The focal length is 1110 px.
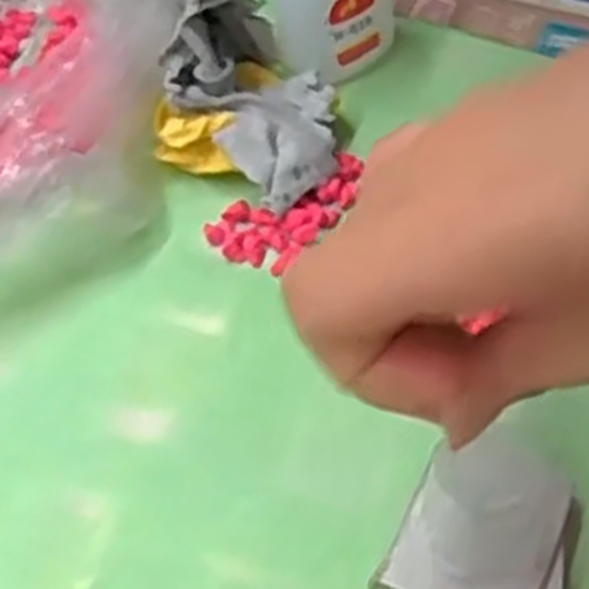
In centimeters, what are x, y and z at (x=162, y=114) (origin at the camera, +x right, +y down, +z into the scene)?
(-4.7, -6.4, 39.3)

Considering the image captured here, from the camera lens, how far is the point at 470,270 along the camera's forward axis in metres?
0.20

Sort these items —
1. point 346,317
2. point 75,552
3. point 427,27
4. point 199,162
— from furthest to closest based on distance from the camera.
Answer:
point 427,27 > point 199,162 > point 75,552 > point 346,317

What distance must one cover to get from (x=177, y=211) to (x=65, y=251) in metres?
0.04

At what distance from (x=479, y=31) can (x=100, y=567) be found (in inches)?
10.07

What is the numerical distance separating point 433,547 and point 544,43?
0.22m

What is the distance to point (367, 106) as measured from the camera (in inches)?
16.23

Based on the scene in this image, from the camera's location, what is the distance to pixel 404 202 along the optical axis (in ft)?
0.70

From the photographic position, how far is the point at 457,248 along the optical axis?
20.4 centimetres

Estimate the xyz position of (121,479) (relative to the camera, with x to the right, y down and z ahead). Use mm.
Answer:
(-50, 53, 324)

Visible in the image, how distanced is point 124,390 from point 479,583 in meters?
0.12

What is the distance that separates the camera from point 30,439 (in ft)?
1.09

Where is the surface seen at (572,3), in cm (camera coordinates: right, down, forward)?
(11.2, -11.8, 44.5)

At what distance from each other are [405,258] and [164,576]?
0.14 meters

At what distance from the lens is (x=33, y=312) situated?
1.180 feet

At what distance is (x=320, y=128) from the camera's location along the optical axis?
38.4 centimetres

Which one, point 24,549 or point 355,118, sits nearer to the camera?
point 24,549

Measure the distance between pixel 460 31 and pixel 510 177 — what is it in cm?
24.1

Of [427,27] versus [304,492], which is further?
[427,27]

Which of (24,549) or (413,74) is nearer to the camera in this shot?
(24,549)

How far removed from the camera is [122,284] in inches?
14.41

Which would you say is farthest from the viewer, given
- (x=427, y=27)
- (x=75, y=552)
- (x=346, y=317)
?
(x=427, y=27)

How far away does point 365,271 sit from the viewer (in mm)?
209
